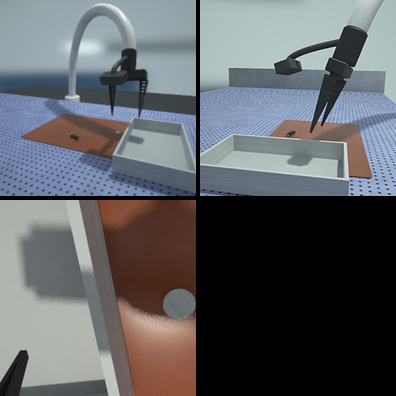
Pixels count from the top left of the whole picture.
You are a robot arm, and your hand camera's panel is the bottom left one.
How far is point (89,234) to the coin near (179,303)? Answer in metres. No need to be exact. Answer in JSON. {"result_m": 0.07}
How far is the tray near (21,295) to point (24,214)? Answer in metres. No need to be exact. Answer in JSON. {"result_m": 0.05}
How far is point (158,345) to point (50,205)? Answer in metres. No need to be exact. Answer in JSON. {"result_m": 0.10}
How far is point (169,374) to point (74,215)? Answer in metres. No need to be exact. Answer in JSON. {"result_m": 0.12}
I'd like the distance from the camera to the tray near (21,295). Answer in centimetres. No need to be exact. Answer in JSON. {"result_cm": 19}
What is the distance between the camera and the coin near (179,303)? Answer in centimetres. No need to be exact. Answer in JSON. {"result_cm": 18}
